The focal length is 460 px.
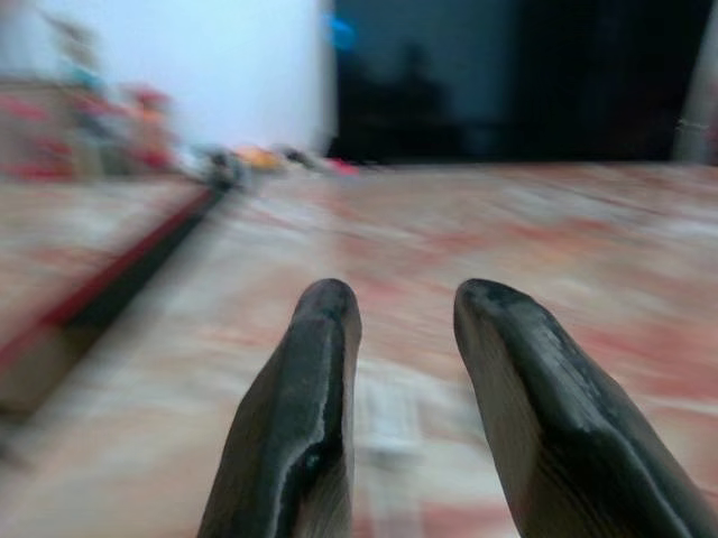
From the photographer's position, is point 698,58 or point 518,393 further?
point 698,58

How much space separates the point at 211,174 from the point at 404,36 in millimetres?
505

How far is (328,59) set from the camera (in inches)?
35.30

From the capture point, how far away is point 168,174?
3.329 feet

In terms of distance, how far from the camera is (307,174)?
87.4 centimetres

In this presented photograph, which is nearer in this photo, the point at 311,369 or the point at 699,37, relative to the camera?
the point at 311,369

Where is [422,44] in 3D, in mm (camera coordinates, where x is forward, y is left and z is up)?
(852, -114, 422)

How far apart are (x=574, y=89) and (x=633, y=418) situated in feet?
3.200

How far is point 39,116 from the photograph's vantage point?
86.0cm

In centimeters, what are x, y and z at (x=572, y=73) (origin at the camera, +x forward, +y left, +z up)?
(86.6, -40.5, 37.4)

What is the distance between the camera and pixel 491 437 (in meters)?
0.082

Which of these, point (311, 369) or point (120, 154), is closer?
point (311, 369)

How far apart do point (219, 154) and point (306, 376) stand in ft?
3.509

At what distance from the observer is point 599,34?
0.835 meters

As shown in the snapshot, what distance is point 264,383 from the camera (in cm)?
6.5

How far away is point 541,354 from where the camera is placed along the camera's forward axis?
65 millimetres

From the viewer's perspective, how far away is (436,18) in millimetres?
831

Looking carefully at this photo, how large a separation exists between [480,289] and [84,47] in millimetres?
1193

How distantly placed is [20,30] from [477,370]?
4.169 ft

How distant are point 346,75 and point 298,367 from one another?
2.983 feet

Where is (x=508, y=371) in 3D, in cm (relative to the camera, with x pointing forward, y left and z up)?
(6.9, -2.2, -1.6)
